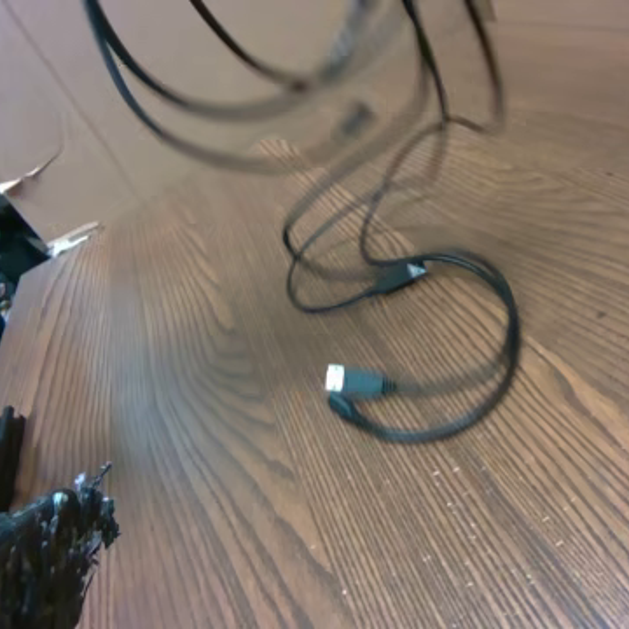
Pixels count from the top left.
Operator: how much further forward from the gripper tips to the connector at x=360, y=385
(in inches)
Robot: about 9.3 in
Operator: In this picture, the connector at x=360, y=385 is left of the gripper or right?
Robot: left
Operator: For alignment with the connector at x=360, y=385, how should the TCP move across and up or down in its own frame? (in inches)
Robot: left 0.6 in and down 4.7 in
